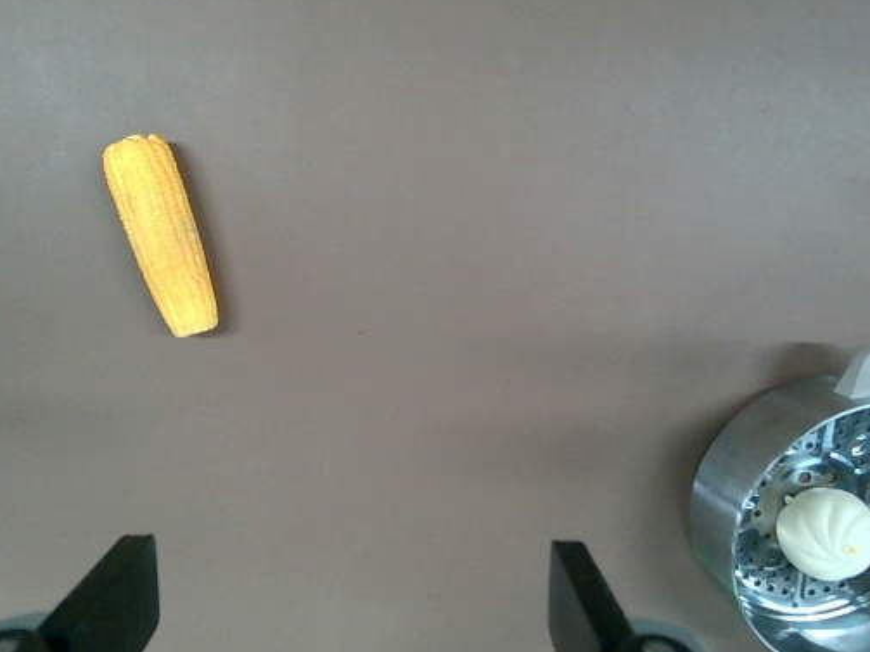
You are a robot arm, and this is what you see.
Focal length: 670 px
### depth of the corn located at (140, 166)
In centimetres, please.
48.6 cm.

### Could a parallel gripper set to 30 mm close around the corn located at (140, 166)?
No.

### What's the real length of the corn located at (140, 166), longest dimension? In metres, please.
0.153 m.

